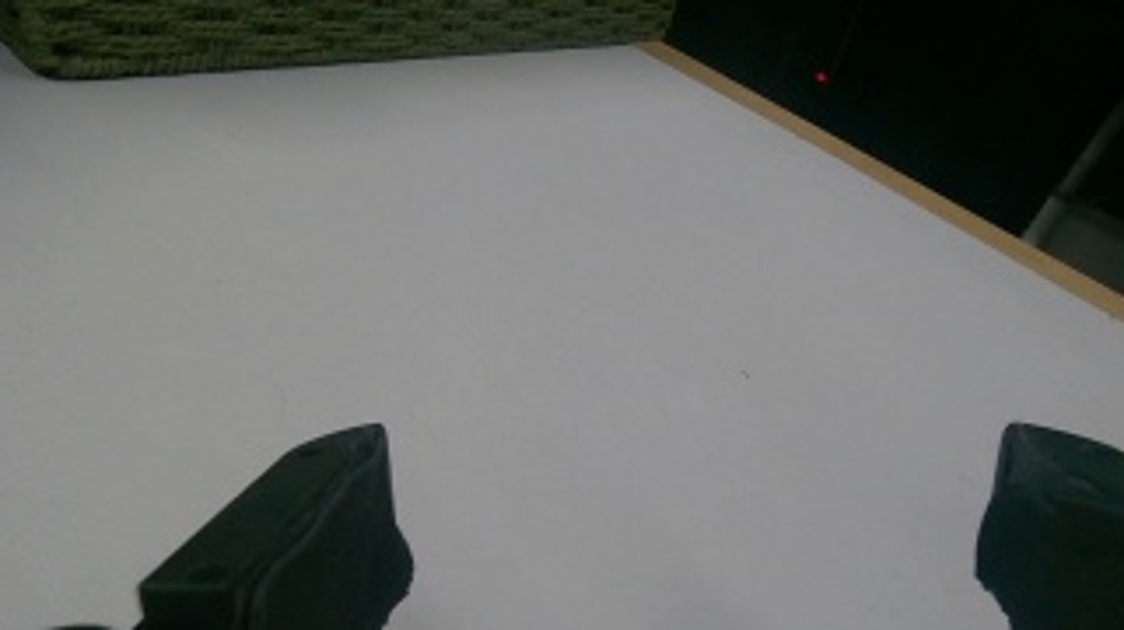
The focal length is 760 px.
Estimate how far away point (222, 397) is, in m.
0.192
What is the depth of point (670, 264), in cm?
30.3
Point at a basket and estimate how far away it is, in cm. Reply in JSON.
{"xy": [78, 36], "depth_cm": 28.1}
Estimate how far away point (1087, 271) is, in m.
1.531
